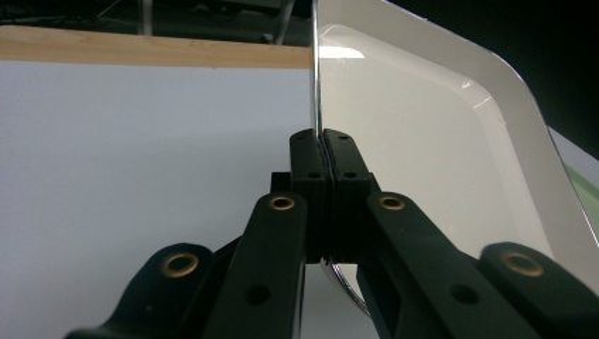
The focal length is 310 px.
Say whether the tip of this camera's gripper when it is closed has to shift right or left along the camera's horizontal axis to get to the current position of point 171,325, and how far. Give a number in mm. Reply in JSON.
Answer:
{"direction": "left", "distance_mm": 25}

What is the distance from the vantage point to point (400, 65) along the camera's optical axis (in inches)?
9.16

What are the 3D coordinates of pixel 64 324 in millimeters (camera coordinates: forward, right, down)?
(147, -114, 75)

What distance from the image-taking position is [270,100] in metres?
0.336

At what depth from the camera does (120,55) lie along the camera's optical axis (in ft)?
1.110

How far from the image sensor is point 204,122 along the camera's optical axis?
278 millimetres

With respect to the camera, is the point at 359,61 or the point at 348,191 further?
the point at 359,61

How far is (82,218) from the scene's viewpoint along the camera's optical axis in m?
0.184

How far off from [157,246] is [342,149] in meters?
0.143

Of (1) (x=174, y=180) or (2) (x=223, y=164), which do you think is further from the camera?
(2) (x=223, y=164)

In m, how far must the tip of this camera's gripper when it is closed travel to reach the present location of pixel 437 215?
0.105

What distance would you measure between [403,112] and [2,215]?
0.248 metres

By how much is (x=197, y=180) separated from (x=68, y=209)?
80 millimetres

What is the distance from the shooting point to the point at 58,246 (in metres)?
0.169

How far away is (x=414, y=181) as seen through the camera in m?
0.181

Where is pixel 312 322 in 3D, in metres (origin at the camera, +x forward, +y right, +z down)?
(0.186, 0.008, 0.093)

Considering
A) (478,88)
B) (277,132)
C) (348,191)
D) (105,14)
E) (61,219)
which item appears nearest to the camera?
(348,191)

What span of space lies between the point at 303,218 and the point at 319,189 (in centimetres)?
1.4

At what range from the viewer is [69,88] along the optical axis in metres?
0.252

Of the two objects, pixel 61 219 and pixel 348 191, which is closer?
pixel 348 191

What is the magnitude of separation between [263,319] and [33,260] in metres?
0.179

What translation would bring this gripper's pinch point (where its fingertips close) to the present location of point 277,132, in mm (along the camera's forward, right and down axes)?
(196, -27, -33)

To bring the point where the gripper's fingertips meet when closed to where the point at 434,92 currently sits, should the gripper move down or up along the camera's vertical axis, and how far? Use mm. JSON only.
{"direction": "up", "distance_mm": 54}

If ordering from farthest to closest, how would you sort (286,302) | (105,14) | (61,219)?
(105,14) → (61,219) → (286,302)

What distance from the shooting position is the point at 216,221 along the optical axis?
0.212 meters

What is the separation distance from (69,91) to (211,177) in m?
0.140

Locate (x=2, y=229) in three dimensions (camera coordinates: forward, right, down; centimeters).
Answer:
(16.7, -16.2, 3.3)
